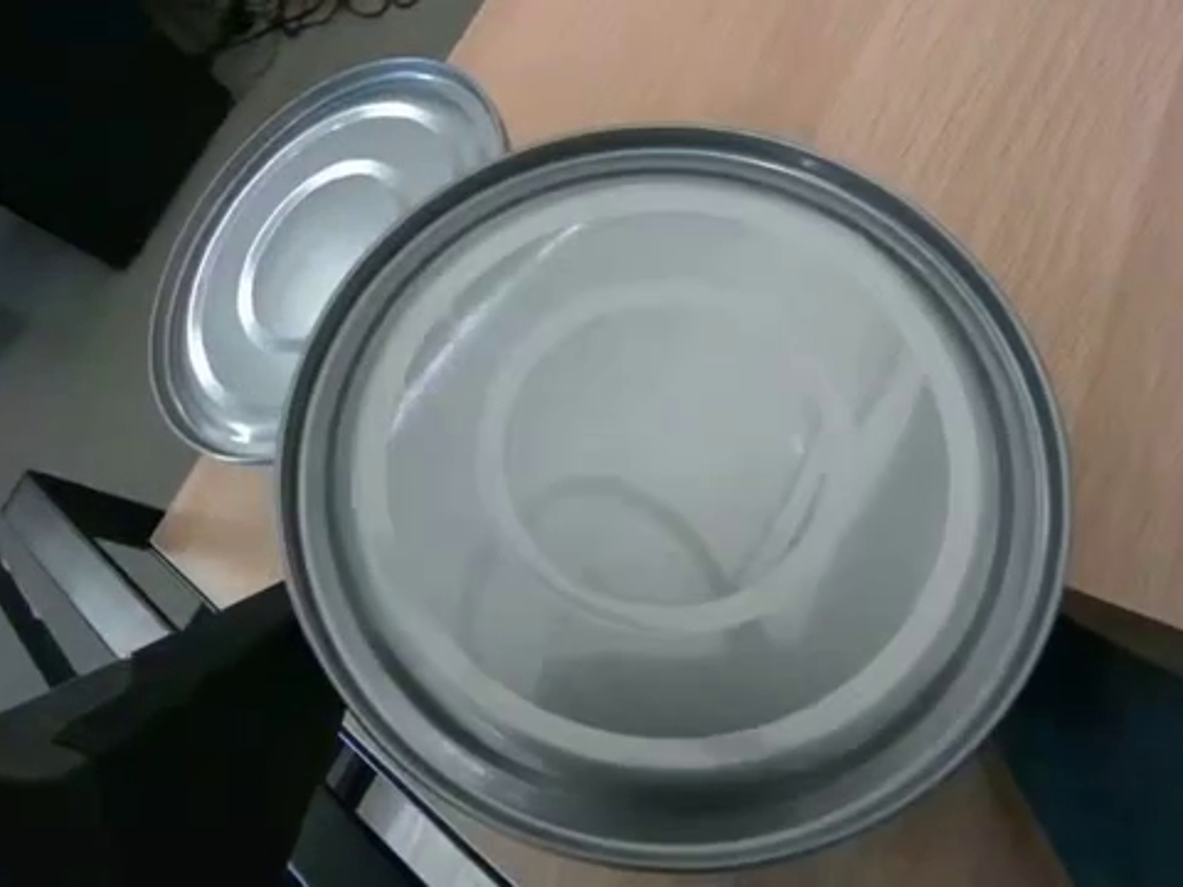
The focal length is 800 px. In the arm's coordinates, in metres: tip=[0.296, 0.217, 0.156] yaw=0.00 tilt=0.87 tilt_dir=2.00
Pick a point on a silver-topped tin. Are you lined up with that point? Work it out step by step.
Silver-topped tin: at (674, 469)
Spot straight below the gripper: (662, 590)
Offset right in the image ≈ 0.012 m
Offset up in the image ≈ 0.006 m
Image right, in the arm's axes = (cos(yaw), sin(yaw)) = (cos(0.00), sin(0.00)) = (1.000, 0.000)
Image up, in the arm's axes = (-sin(yaw), cos(yaw)) = (0.000, 1.000)
Move = offset right * image right + offset up * image up = 0.012 * (1.000, 0.000) + 0.006 * (0.000, 1.000) = (0.012, 0.006) m
Goal = tip + move = (0.296, 0.217) + (0.012, 0.006) = (0.308, 0.223) m
Length of the move = sqrt(0.012^2 + 0.006^2) = 0.013 m
Lined up (within 0.02 m)? 0.013 < 0.02, so yes
